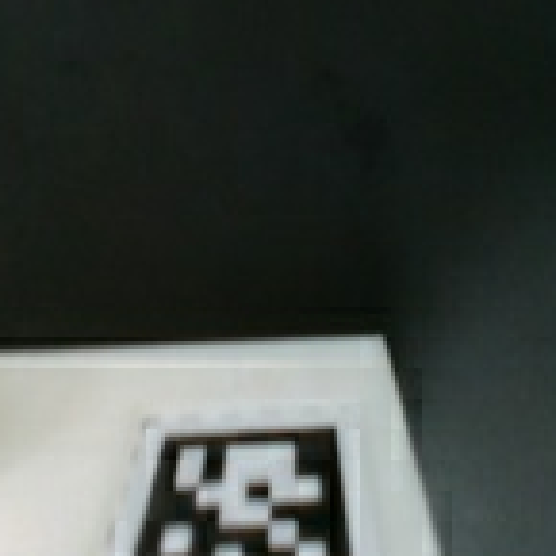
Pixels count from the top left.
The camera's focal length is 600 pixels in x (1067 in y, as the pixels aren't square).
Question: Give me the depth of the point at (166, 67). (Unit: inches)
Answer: 3.5

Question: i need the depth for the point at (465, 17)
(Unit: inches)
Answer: 3.5

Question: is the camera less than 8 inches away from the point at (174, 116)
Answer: yes

